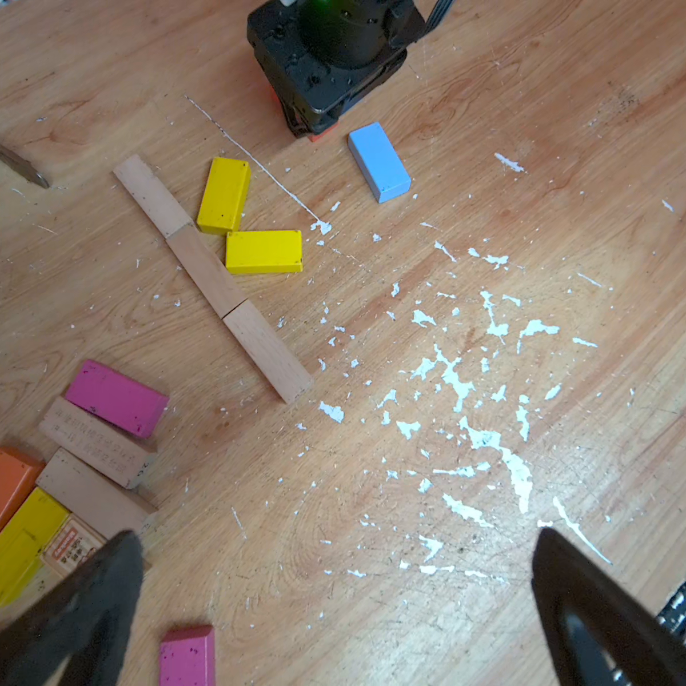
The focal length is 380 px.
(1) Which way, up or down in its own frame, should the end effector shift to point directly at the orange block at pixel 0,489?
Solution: down
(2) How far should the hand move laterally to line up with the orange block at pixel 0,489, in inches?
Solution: 8.5 left
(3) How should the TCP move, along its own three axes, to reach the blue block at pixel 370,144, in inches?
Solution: 1.1 right / 2.9 up / 11.5 forward
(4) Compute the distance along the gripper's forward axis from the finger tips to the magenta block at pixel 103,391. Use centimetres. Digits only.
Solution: 15.5
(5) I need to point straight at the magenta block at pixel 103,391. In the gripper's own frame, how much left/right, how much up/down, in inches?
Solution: 6.3 left / 2.6 down
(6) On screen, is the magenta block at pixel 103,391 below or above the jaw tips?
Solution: above
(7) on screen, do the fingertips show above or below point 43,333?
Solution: below
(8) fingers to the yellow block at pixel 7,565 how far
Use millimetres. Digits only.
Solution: 260
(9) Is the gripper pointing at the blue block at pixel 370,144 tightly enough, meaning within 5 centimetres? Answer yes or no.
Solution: no
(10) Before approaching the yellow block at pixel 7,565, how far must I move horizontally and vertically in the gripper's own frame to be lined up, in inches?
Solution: 8.0 left / 5.5 down
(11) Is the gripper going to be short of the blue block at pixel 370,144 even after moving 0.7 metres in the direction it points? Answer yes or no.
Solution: no
